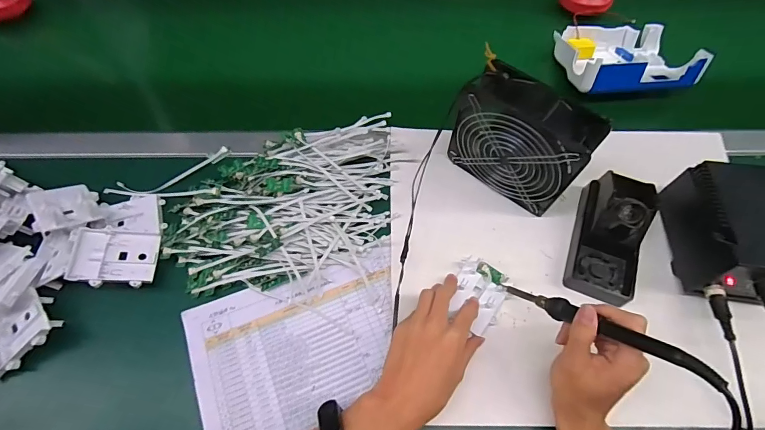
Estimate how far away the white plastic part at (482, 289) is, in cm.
45.1
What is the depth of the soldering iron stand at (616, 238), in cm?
47.4
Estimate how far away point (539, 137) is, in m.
0.447
